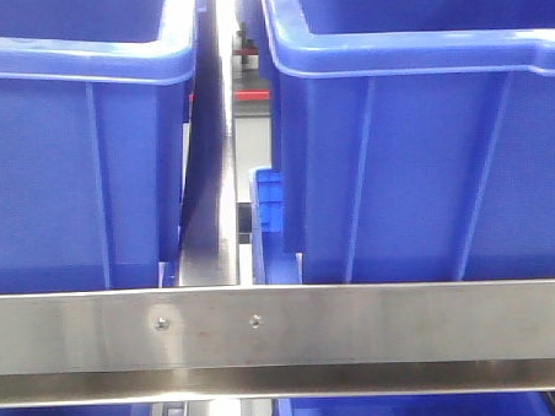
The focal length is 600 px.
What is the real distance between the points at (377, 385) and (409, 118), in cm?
20.1
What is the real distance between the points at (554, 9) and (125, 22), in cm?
45.8
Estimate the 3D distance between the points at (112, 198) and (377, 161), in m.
0.147
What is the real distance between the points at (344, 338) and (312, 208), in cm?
9.3
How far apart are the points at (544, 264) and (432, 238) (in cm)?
7.5
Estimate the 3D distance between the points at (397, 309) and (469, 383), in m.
0.101
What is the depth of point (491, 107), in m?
0.306
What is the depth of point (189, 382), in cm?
41.7
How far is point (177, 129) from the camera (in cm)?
34.3
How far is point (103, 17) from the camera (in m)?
0.603
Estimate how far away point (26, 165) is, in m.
0.321
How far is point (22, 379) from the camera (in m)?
0.419
